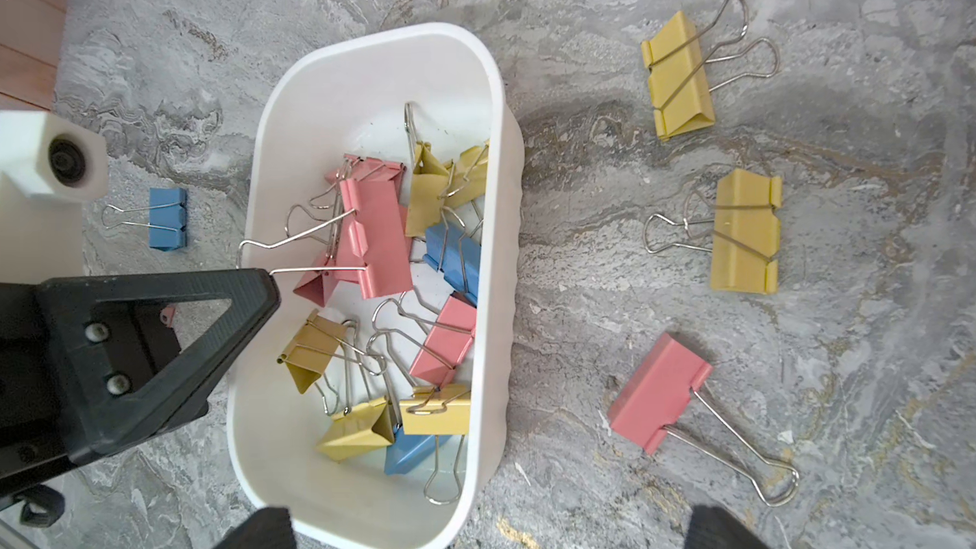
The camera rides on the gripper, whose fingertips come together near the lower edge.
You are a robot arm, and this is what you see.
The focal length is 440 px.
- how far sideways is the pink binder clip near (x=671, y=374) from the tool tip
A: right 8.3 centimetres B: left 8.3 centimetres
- A: right 8.3 centimetres
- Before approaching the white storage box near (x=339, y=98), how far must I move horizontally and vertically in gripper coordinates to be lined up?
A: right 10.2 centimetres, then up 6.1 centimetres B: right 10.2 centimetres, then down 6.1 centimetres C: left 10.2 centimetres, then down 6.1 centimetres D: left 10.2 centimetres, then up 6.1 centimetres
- D: left 10.2 centimetres, then up 6.1 centimetres
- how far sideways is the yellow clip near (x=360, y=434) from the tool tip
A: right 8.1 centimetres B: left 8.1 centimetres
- B: left 8.1 centimetres
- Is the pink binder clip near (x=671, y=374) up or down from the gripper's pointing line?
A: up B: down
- B: down
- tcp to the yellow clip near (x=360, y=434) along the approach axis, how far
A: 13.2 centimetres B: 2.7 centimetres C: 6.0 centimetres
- A: 13.2 centimetres
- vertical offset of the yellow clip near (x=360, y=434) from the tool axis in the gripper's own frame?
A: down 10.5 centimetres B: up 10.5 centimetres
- A: down 10.5 centimetres
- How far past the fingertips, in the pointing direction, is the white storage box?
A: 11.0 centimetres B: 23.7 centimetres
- B: 23.7 centimetres
